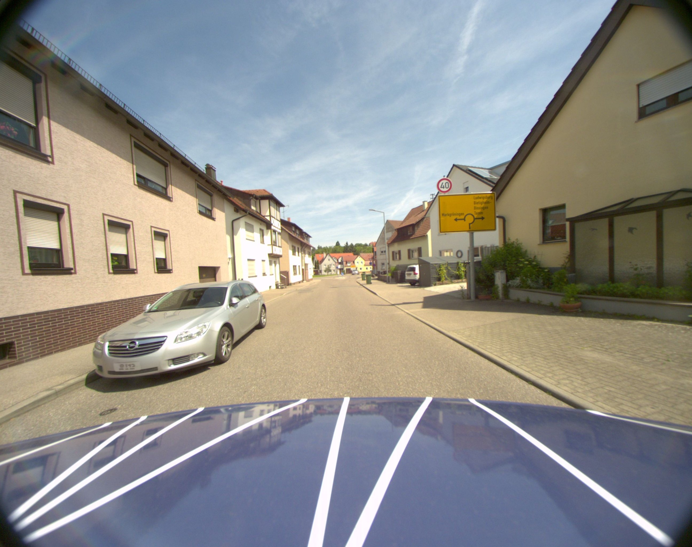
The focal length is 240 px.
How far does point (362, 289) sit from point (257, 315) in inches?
598

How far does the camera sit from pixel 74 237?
5.64 meters

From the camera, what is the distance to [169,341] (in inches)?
144

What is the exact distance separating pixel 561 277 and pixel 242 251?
17.6 metres

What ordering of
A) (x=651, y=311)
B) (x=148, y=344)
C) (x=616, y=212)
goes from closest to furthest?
(x=148, y=344) → (x=651, y=311) → (x=616, y=212)

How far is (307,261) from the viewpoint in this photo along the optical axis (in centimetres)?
4294

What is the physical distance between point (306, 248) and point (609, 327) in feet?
133

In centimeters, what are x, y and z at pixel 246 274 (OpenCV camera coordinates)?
(-752, -9, 1816)

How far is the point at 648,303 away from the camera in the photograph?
5426mm

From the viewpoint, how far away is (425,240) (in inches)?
1108

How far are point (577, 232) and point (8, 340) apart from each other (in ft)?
43.4

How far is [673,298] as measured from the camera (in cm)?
505

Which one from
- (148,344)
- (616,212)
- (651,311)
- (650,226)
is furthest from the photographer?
(616,212)

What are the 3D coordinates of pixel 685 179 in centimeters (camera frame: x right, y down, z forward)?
(821, -235, 590)

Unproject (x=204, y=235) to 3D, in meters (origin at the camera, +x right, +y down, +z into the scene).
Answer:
(-7.00, -2.01, 11.94)

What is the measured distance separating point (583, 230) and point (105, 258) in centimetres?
1310

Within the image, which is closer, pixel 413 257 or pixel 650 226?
pixel 650 226

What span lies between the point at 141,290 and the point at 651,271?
14.6m

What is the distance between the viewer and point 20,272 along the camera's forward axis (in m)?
4.60

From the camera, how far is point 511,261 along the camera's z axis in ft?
29.0

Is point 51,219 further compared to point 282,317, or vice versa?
point 282,317

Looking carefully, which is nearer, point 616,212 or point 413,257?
point 616,212

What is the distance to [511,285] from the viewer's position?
29.2 ft
